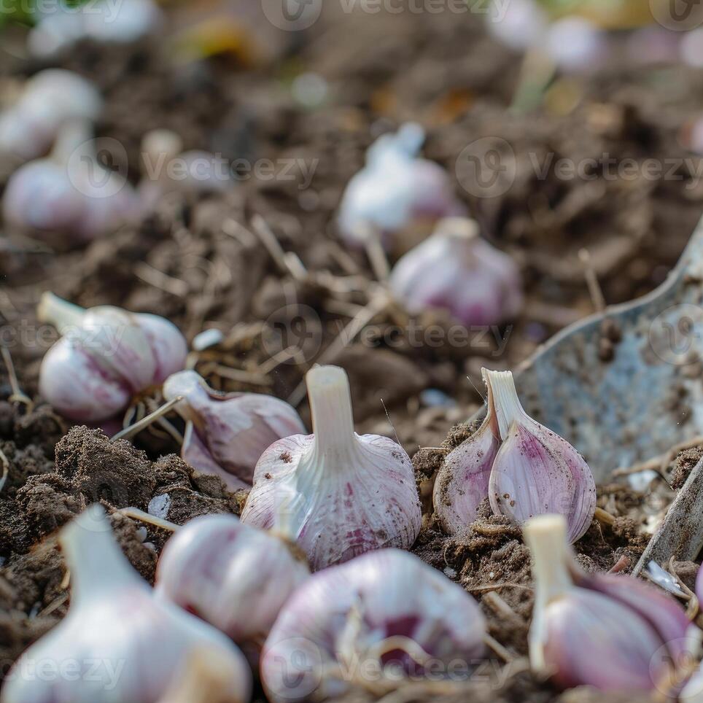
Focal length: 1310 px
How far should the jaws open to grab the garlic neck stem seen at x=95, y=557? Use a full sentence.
The real width of the garlic neck stem seen at x=95, y=557 is roughly 0.6 in.

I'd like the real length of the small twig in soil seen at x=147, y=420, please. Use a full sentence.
The overall length of the small twig in soil seen at x=147, y=420 works out to 1.1 in.

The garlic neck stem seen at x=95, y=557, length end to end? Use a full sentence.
The real-world length of the garlic neck stem seen at x=95, y=557 comes to approximately 0.9 in.

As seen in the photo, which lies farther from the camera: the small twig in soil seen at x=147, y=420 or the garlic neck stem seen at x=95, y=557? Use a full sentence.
Out of the small twig in soil seen at x=147, y=420 and the garlic neck stem seen at x=95, y=557, the one further from the camera is the small twig in soil.

